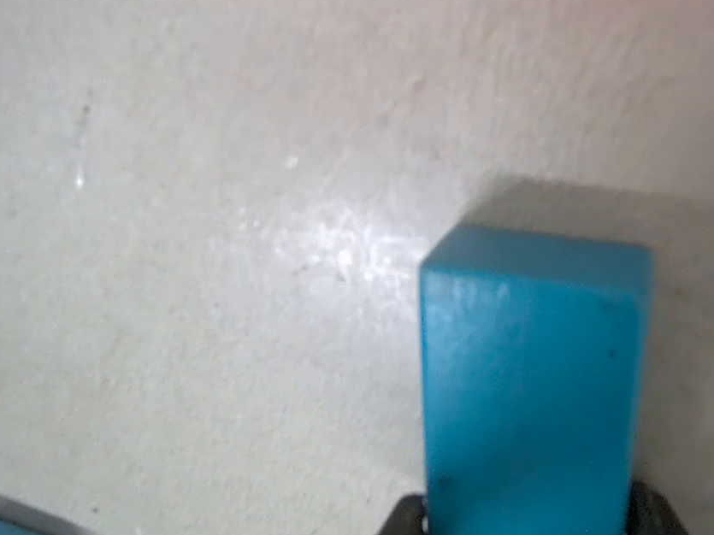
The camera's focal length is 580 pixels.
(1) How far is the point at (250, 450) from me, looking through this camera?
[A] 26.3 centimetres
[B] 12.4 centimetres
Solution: [B]
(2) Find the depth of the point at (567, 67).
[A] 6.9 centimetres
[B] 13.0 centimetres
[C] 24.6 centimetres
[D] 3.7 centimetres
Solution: [A]
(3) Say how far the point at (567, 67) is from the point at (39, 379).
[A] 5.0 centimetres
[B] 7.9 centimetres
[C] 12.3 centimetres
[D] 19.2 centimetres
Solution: [C]
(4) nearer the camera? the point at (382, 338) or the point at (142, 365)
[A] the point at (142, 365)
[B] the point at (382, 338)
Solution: [B]
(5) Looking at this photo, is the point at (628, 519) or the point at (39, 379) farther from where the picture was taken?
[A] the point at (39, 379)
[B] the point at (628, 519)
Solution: [A]
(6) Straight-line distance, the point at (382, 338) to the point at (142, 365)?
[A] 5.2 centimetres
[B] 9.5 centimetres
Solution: [A]
